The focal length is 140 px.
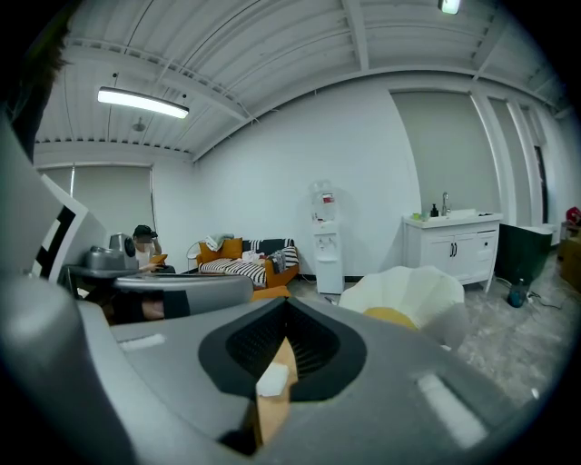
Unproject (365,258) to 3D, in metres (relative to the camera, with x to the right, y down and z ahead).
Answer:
(0.963, 0.353, 1.524)

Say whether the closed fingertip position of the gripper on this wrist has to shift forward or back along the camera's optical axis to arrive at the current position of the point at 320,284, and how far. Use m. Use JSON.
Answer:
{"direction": "forward", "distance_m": 1.386}

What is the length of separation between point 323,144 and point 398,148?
2.965 feet

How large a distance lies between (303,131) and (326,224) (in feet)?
4.322

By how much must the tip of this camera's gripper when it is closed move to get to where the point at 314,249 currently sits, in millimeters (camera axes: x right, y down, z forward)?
(319, 167, 1396)

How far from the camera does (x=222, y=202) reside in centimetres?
250.9

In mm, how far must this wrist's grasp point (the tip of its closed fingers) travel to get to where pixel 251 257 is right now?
1974

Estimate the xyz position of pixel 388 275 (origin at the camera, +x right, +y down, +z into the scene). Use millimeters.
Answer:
(822, 370, 922)

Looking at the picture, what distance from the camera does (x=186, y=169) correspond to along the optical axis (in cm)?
265.5

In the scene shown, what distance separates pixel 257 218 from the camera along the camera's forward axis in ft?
7.145

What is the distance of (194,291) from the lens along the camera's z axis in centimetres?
6.8

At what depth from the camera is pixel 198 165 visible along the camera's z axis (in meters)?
2.807

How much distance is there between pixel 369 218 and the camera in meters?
1.441

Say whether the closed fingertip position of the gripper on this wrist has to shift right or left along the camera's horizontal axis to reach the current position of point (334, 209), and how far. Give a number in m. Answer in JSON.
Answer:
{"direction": "right", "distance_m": 0.530}

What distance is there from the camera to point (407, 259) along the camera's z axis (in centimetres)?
117.5

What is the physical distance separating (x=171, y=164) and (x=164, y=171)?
0.216 m

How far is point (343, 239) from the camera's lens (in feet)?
5.322

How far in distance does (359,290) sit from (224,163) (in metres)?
2.857

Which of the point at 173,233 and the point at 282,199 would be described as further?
the point at 173,233

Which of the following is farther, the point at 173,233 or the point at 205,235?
the point at 205,235

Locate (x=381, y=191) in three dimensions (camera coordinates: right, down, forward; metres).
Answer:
(1.072, -0.433, 1.337)

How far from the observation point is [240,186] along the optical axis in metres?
2.250

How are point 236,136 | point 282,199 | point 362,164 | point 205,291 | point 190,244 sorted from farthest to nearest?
1. point 190,244
2. point 236,136
3. point 282,199
4. point 362,164
5. point 205,291

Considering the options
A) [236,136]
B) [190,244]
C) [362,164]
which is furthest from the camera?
[190,244]

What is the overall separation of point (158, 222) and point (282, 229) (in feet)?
8.339

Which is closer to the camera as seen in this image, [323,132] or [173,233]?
[323,132]

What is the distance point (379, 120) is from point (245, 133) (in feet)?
6.705
